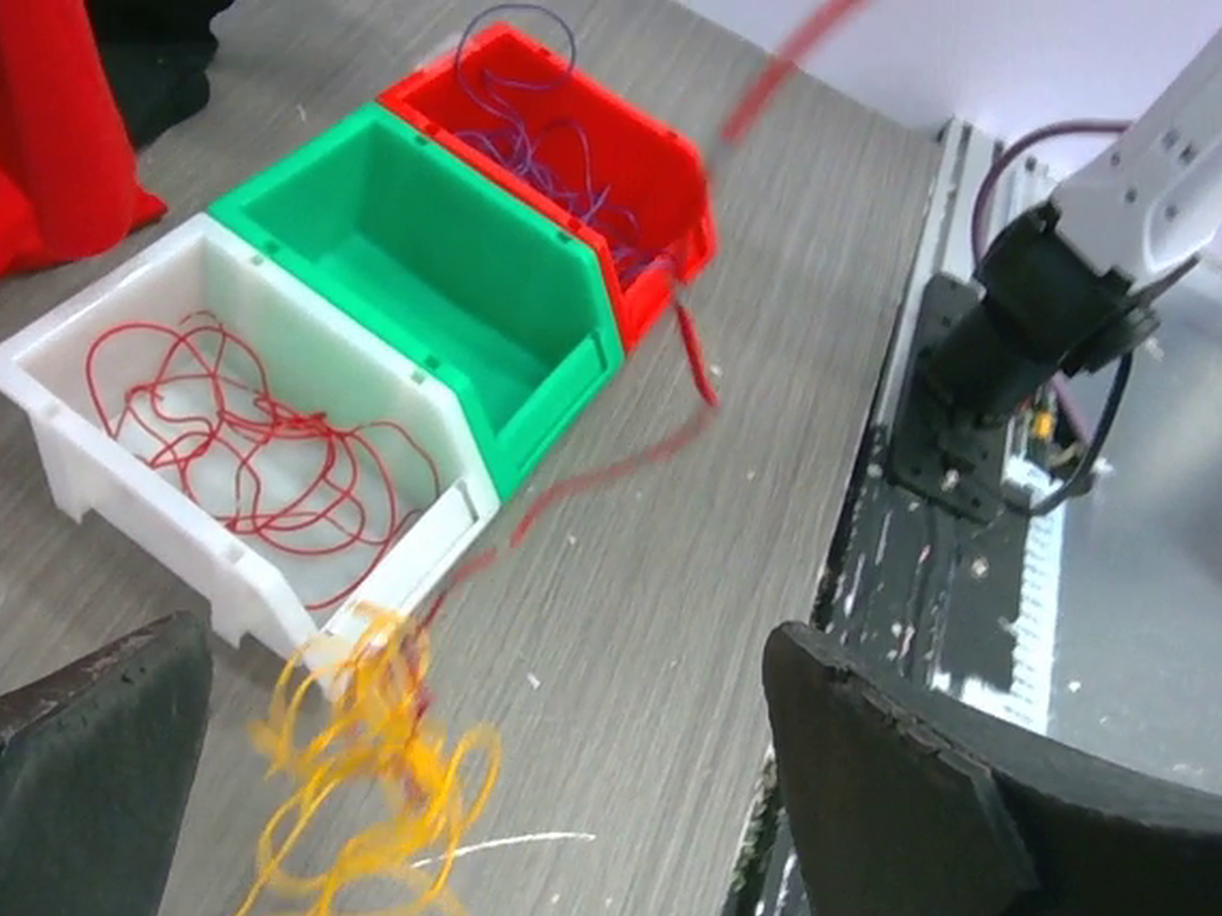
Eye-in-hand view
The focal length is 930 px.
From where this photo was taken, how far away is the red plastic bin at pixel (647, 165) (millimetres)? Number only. 531
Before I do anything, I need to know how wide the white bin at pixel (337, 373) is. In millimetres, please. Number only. 128
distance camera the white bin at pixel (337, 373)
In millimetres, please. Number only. 411
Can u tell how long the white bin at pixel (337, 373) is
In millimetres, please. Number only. 186
